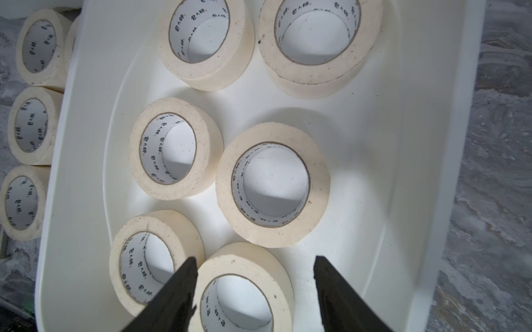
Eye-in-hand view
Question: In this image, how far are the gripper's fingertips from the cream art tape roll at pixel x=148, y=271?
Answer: 24.3 cm.

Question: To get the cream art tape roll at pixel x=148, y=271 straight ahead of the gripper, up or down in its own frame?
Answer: Down.

